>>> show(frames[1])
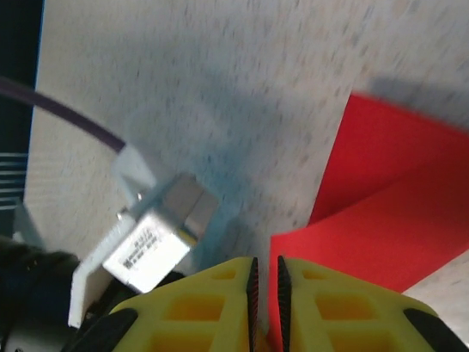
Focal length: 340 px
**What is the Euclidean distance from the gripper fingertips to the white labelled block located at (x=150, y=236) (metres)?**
0.060 meters

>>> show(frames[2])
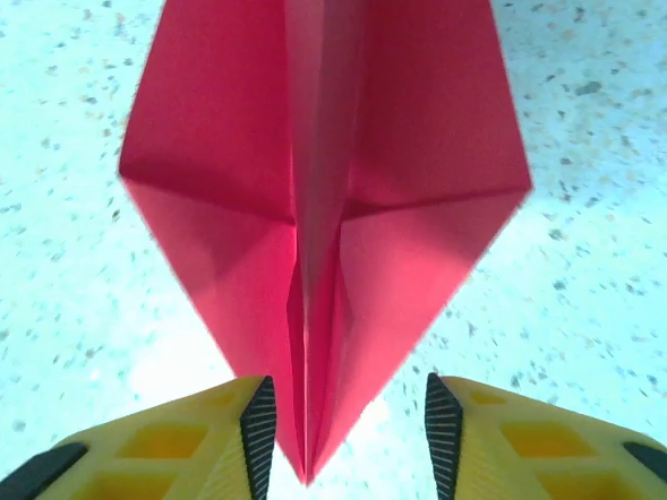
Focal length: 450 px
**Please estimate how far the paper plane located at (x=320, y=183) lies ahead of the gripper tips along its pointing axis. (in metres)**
0.044 meters

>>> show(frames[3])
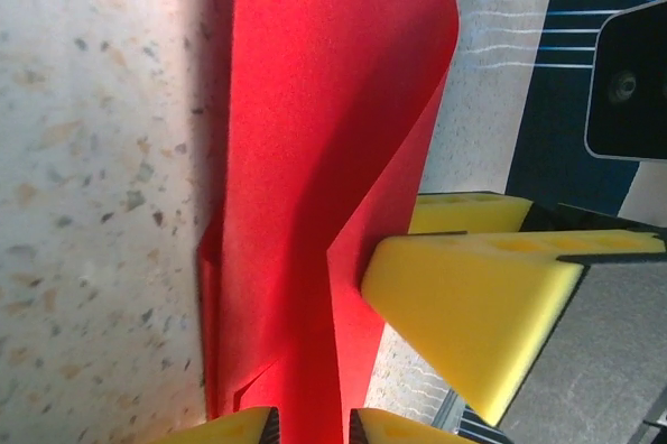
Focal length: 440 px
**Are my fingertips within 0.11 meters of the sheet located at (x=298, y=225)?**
Yep

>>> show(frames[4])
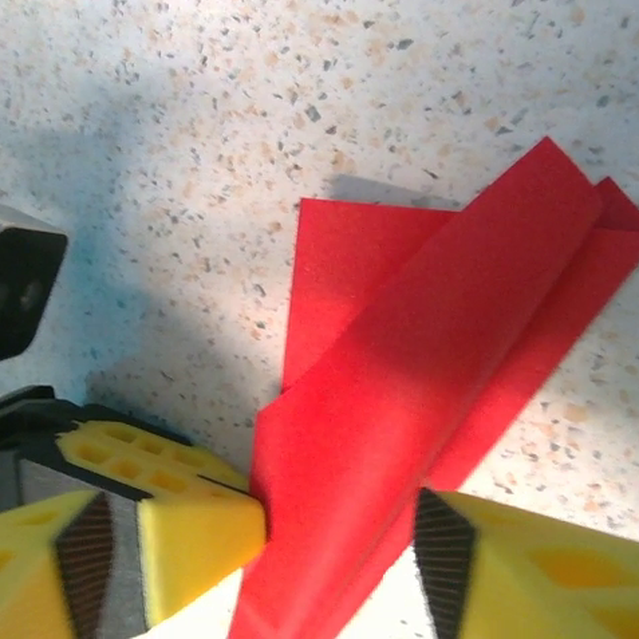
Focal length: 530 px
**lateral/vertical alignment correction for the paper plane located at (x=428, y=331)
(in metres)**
0.038 meters right / 0.017 meters up

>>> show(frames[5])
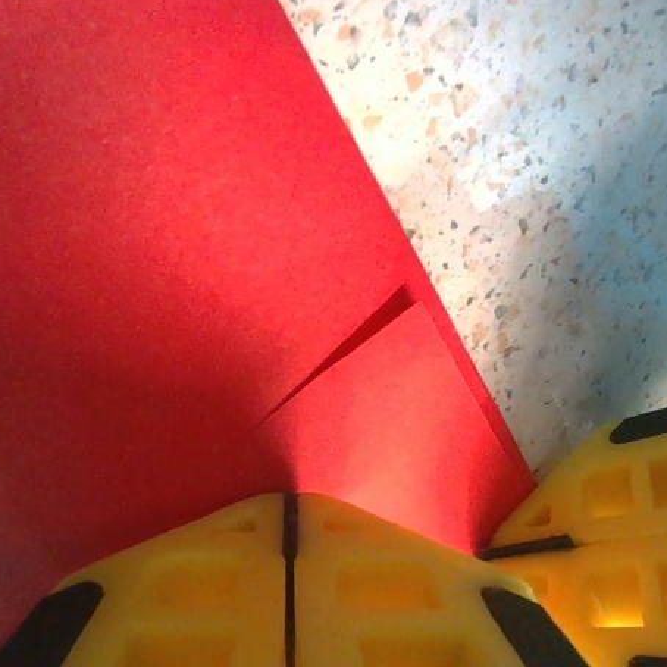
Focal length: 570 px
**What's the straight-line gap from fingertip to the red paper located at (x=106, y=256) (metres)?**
0.053 meters

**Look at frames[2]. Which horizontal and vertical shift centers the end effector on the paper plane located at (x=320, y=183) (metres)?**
0.008 meters left / 0.032 meters up

